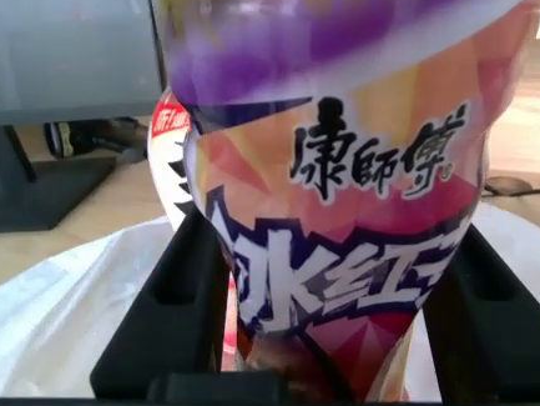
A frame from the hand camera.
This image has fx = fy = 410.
Question: Depth reading at the point at (x=141, y=61)? No need to be exact. Reply in plain English.
Answer: The estimated depth of the point at (x=141, y=61) from the camera is 43 cm.

Question: Tell me which of the point at (x=120, y=131) and the point at (x=39, y=64) sits nearer to the lens. Reply in plain English.
Answer: Comparing the point at (x=120, y=131) with the point at (x=39, y=64), the nearer to the camera is the point at (x=39, y=64).

Question: What margin of depth does the point at (x=5, y=321) have over the point at (x=206, y=148)? No need to be exact. Reply in plain English.
Answer: In this image, the point at (x=5, y=321) is behind the point at (x=206, y=148) by roughly 15 cm.

Question: What's the range from the camera to the point at (x=96, y=13)? No need to be exact. Reply in plain English.
Answer: In camera coordinates, the point at (x=96, y=13) has a depth of 43 cm.

Question: What is the depth value of the point at (x=43, y=365)? No need to be exact. Reply in plain English.
Answer: In camera coordinates, the point at (x=43, y=365) has a depth of 22 cm.

Question: Measure the point at (x=120, y=131) to the point at (x=141, y=61), straight line. No need to be exact. Reply in plain English.
Answer: The distance separating the point at (x=120, y=131) and the point at (x=141, y=61) is roughly 25 cm.

Question: Could you tell me how far apart the point at (x=96, y=13) and the point at (x=5, y=321) really are? No need to be exact. Reply in plain English.
Answer: The distance from the point at (x=96, y=13) to the point at (x=5, y=321) is 33 cm.

